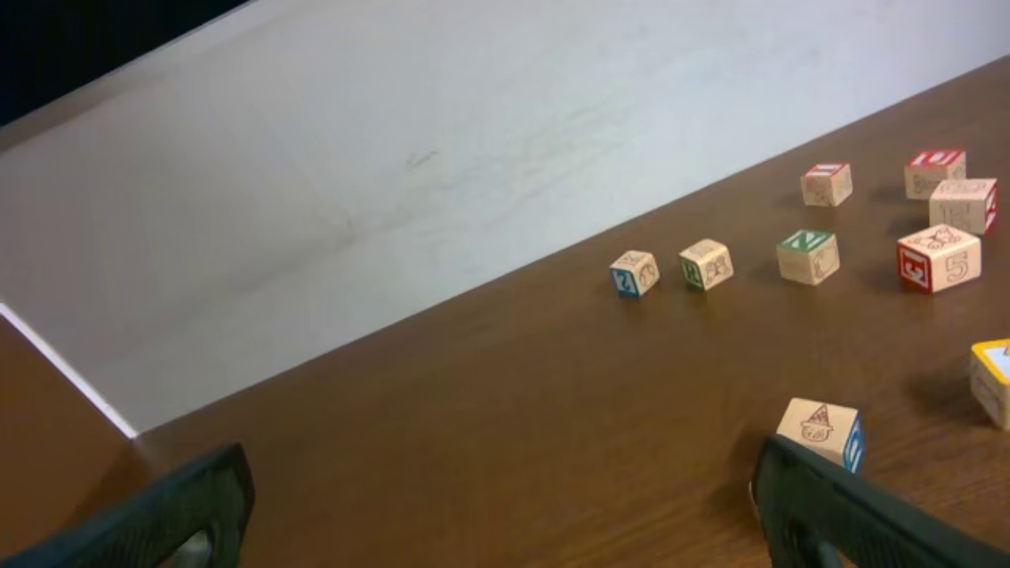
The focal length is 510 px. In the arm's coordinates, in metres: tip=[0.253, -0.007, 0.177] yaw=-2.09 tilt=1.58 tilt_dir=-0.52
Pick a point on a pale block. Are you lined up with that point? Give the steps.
Pale block: pixel (818, 425)
Going straight down, the gripper lands: below the image
Error right in the image: about 0.103 m
Error up in the image: about 0.129 m
Image right, in the arm's axes = (cos(yaw), sin(yaw)) = (cos(-2.09), sin(-2.09)) = (-0.496, -0.868)
Image up, in the arm's axes = (-sin(yaw), cos(yaw)) = (0.868, -0.496)
Move = error right * image right + error up * image up = 0.103 * (-0.496, -0.868) + 0.129 * (0.868, -0.496) = (0.061, -0.153) m
Target = tip + move = (0.253, -0.007) + (0.061, -0.153) = (0.314, -0.160) m
Distance to move = sqrt(0.061^2 + (-0.153)^2) = 0.165 m
Lined up (within 0.02 m)? 0.165 >= 0.02, so no
